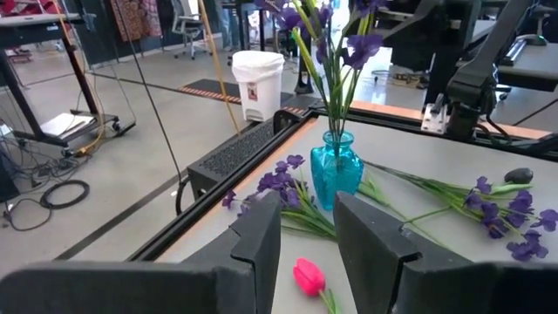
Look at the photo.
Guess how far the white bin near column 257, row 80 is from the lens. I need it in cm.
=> Roughly 244.8 cm.
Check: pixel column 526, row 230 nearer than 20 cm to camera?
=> Nope
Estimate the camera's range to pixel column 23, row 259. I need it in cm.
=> It's about 144.6 cm away.
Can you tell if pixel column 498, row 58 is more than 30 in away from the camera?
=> Nope
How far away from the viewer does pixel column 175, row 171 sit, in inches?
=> Estimated at 82.2 in.
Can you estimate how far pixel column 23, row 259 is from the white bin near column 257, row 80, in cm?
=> Roughly 192.6 cm in a straight line.
